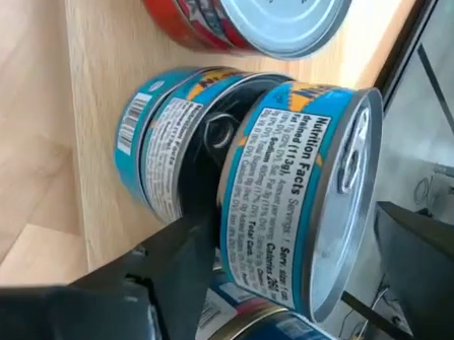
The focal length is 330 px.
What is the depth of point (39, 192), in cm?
18.7
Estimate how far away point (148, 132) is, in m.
0.137
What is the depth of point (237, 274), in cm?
10.8
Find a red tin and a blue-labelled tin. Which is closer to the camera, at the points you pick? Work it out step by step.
Red tin: pixel (230, 7), depth: about 11.9 cm
Blue-labelled tin: pixel (289, 194), depth: about 9.1 cm
Depths: 9.1 < 11.9
Closer: blue-labelled tin
